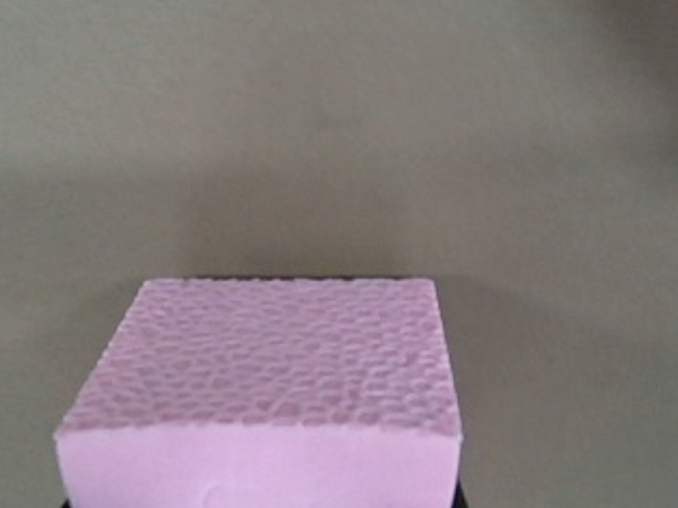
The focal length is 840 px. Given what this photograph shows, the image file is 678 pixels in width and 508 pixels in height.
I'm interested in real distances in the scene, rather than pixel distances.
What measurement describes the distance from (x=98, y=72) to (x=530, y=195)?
95 millimetres

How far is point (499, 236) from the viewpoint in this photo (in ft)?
0.594

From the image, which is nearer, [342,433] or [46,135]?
[342,433]

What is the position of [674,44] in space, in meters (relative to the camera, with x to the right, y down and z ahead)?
(0.068, -0.043, 0.169)

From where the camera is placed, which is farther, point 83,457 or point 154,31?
point 154,31

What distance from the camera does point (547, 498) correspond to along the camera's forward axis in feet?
0.648

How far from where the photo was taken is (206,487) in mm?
122

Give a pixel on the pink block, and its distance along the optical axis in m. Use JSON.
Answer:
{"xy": [260, 392], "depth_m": 0.129}

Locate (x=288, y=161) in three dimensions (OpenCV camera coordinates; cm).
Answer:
(-1.1, -2.0, 17.8)

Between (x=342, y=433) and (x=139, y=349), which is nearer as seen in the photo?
(x=342, y=433)

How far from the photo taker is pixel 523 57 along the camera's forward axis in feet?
0.560

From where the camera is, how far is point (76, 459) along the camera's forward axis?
0.400 feet

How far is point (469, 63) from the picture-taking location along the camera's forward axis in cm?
17.1

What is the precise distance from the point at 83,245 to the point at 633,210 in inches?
4.70

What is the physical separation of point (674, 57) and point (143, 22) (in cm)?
11.0

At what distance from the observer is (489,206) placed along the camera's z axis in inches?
7.06

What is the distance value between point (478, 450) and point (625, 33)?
3.82 inches

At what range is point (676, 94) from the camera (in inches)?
6.76
